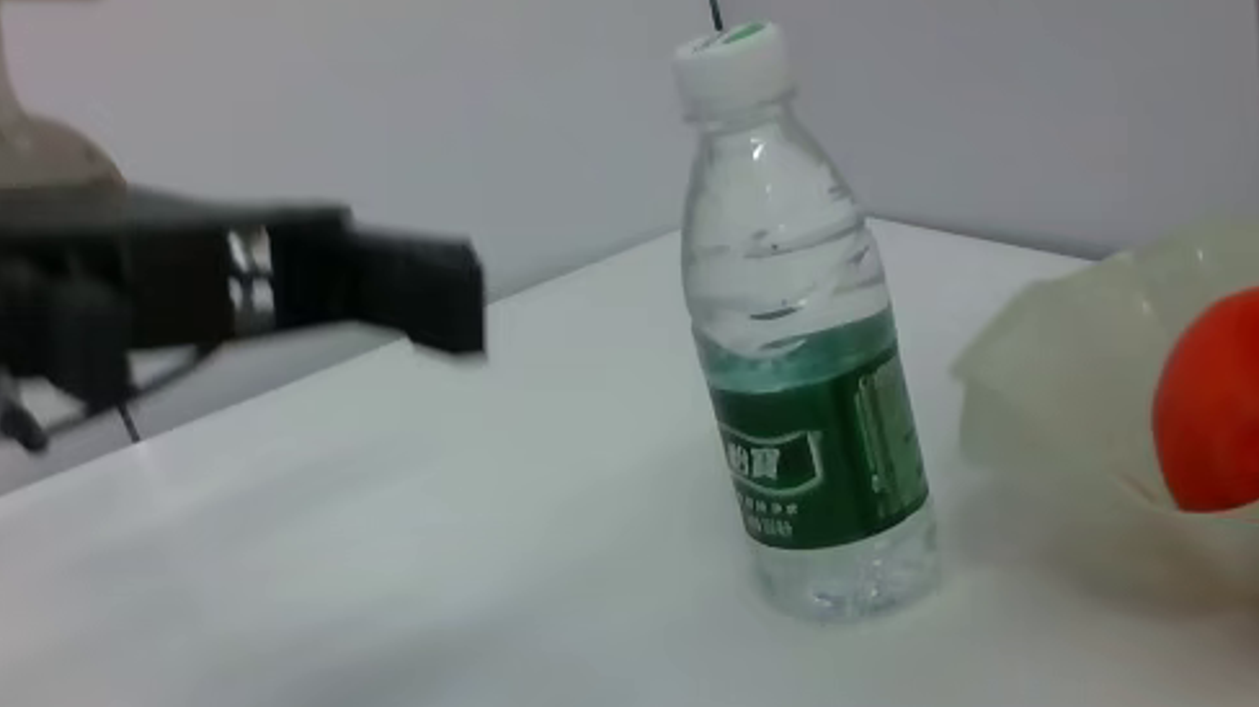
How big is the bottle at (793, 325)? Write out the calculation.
Real size ≈ 17.9 cm
Edges: (734, 30), (853, 616)
Apparent size = √((853 - 734)² + (616 - 30)²) = 598 px
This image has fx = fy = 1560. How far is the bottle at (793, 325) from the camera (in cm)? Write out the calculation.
Distance from the camera = focal length × real size / apparent size = 1560 × 17.9 / 598 = 46.7 cm
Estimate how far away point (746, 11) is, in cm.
90.7
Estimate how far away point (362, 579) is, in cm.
61.4
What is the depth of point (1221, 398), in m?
0.425
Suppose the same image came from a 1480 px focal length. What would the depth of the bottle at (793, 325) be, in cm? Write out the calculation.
Distance from the camera = focal length × real size / apparent size = 1480 × 17.9 / 598 = 44.3 cm
